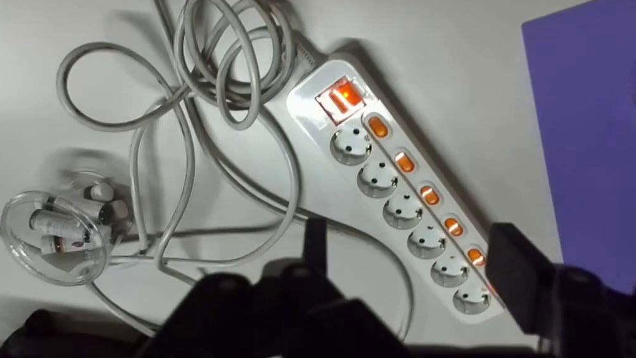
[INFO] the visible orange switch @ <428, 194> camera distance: 17.5 inches
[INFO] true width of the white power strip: 3.4 inches
